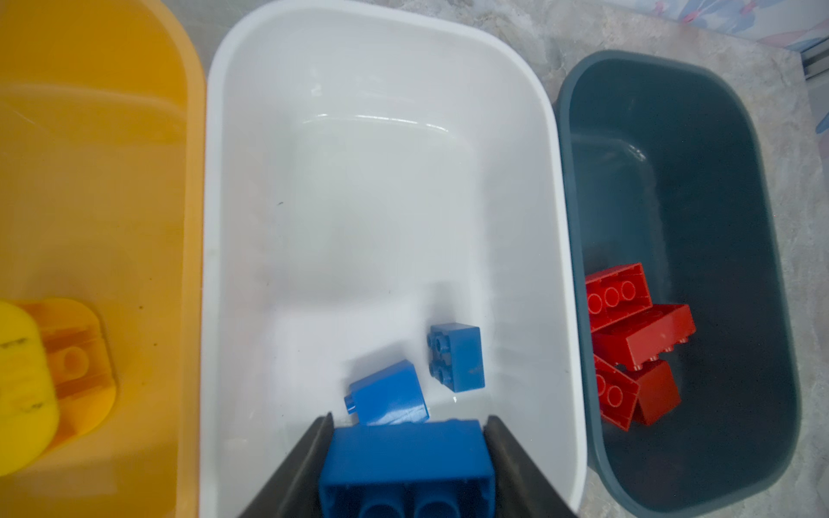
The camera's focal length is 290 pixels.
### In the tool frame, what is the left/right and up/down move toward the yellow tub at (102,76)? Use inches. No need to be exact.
left by 6 and up by 4

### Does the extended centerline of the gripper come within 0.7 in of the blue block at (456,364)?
No.

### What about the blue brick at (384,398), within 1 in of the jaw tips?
No.

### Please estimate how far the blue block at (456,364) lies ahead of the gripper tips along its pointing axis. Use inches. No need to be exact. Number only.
2

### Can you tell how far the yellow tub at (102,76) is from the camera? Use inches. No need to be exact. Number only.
6

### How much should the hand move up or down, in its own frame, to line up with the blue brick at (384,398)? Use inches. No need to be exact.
down by 2

